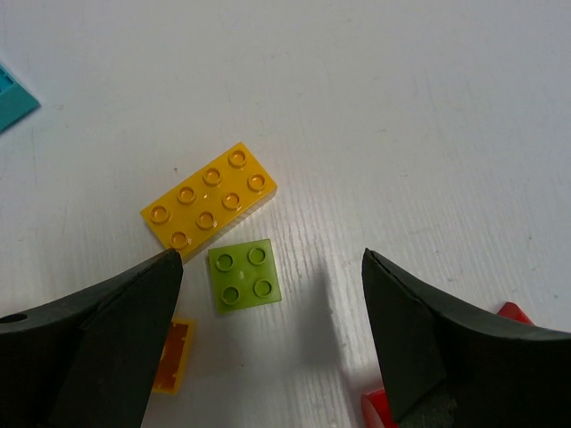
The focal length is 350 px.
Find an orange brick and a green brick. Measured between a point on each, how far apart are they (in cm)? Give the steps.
Orange brick: at (174, 354), depth ≈ 15.6 cm
Green brick: at (245, 275), depth ≈ 16.9 cm
Offset across the image ≈ 4.5 cm
Depth offset = 16.9 - 15.6 = 1.3 cm
Straight-line distance = sqrt(offset across the image^2 + depth offset^2) = sqrt(4.5^2 + 1.3^2) = 4.7 cm
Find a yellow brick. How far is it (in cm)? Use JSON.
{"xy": [210, 205], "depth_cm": 17.4}
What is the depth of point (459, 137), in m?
0.221
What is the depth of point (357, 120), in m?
0.215
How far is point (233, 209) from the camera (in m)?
0.173
